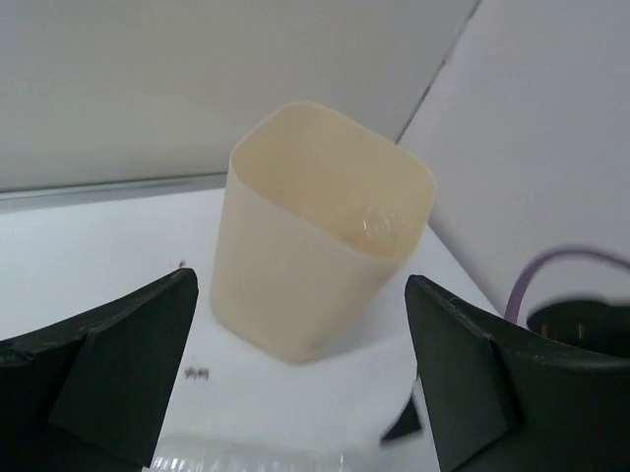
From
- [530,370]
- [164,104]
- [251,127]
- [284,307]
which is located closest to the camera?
[530,370]

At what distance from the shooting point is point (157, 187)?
2.151 feet

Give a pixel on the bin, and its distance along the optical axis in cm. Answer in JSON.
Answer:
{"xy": [315, 247], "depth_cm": 34.9}

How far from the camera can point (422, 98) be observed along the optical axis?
0.840m

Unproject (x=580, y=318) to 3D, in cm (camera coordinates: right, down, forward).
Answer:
(17.4, 5.1, 25.1)

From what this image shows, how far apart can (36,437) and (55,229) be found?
570 millimetres

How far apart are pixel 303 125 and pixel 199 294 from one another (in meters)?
0.276

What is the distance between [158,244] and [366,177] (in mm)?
324

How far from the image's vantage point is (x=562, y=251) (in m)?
0.644

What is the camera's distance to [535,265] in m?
0.686

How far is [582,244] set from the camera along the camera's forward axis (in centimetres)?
61.7

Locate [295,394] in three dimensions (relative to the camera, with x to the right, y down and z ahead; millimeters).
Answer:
(-25, 202, 502)

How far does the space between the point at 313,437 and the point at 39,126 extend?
0.546 meters

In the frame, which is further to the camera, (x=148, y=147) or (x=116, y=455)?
(x=148, y=147)

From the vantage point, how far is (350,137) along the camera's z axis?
49.2 centimetres

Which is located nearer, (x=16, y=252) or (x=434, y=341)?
(x=434, y=341)

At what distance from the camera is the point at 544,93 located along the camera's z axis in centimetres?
63.0

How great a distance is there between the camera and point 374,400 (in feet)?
1.748
